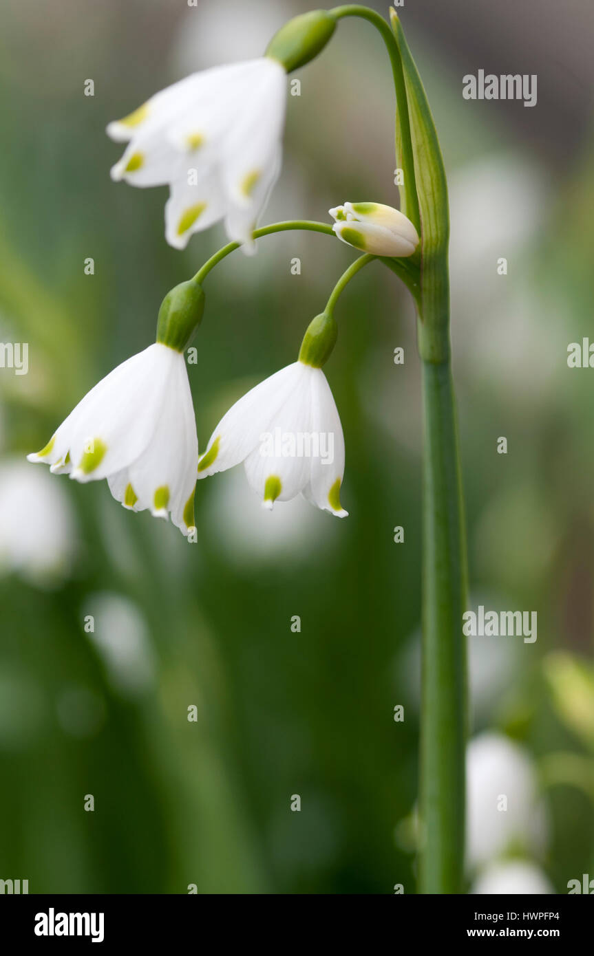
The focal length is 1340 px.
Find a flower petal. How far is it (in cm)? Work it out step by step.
Location: (249, 421)
Opposite edges: (199, 477), (301, 362)
Span in the image = √((301 − 199)² + (477 − 362)²) = 154 px
Actual span ≈ 1.9 cm
Distance from the camera = focal length × actual span ÷ span in the image = 1340 × 1.9 ÷ 154 = 16.5 cm
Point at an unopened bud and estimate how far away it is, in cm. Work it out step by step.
Location: (375, 228)
Opposite edges: (330, 214), (418, 243)
Span in the image = √((418 − 330)² + (243 − 214)²) = 93 px
Actual span ≈ 1.0 cm
Distance from the camera = focal length × actual span ÷ span in the image = 1340 × 1.0 ÷ 93 = 14.4 cm
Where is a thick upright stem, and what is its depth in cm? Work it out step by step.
Location: (442, 642)
Opposite edges: (442, 363), (442, 891)
Span in the image = 891 − 363 = 528 px
Actual span ≈ 6.4 cm
Distance from the camera = focal length × actual span ÷ span in the image = 1340 × 6.4 ÷ 528 = 16.2 cm
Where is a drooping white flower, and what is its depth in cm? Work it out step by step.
Location: (135, 436)
Opposite edges: (135, 355), (135, 510)
Span in the image = 510 − 355 = 155 px
Actual span ≈ 1.9 cm
Distance from the camera = focal length × actual span ÷ span in the image = 1340 × 1.9 ÷ 155 = 16.4 cm
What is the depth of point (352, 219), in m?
0.149
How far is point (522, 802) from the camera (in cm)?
21.8
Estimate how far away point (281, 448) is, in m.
0.159
